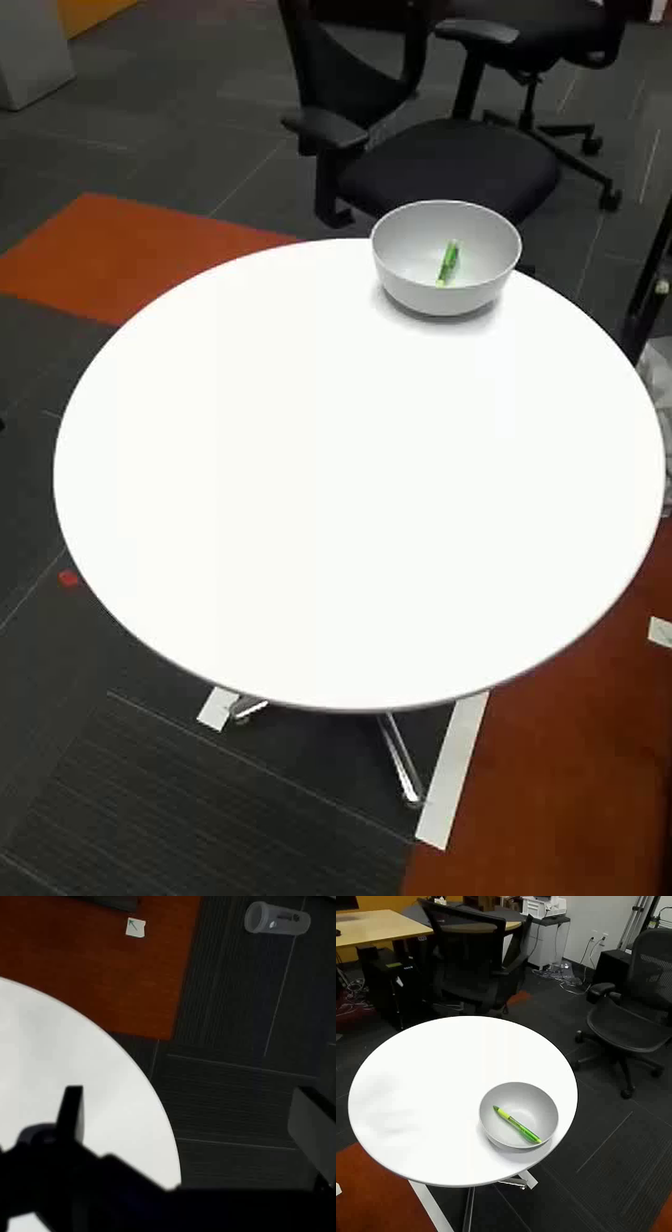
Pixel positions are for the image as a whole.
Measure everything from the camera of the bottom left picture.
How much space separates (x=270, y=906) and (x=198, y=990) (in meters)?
0.36

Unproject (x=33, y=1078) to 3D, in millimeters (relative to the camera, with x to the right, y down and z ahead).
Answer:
(-150, 16, 414)

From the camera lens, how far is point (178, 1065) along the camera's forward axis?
1.42 metres

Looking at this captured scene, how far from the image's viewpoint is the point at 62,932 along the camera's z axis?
0.87 meters

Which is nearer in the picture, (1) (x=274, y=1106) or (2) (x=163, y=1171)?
(2) (x=163, y=1171)

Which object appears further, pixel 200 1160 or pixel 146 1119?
pixel 200 1160

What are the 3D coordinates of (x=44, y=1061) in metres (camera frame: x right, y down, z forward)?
(-0.137, -0.003, 0.414)

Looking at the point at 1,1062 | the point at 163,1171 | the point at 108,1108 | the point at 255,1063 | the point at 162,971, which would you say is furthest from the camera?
the point at 255,1063

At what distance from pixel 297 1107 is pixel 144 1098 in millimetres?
313

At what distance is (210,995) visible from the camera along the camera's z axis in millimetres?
1409

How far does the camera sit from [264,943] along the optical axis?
1.44 meters

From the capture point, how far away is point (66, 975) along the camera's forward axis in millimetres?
894

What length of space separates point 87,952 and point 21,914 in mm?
170

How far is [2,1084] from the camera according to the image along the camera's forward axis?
0.40 m

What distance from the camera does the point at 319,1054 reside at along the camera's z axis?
163.5 cm

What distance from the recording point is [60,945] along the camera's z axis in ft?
2.87

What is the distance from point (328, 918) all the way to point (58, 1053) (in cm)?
140.9
